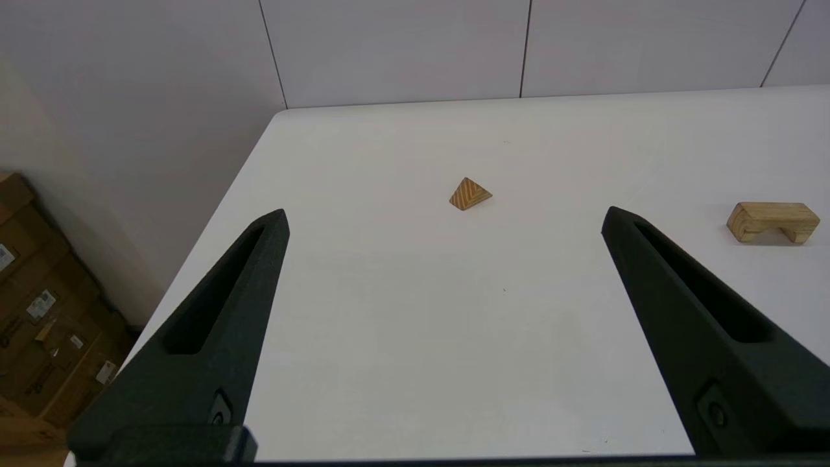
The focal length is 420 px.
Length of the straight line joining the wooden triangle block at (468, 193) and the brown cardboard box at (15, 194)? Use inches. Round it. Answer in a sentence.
A string stretched from the wooden triangle block at (468, 193) to the brown cardboard box at (15, 194) would measure 37 inches.
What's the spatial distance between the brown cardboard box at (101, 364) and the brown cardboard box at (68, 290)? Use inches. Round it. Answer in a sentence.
From the brown cardboard box at (101, 364) to the brown cardboard box at (68, 290) it is 9 inches.
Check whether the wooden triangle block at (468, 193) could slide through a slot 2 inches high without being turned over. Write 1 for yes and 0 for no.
1
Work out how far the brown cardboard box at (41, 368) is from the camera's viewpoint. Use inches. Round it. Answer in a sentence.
From the lens, the brown cardboard box at (41, 368) is about 36 inches away.
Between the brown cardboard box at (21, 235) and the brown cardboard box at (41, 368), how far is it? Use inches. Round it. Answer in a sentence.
The vector from the brown cardboard box at (41, 368) to the brown cardboard box at (21, 235) has a length of 12 inches.
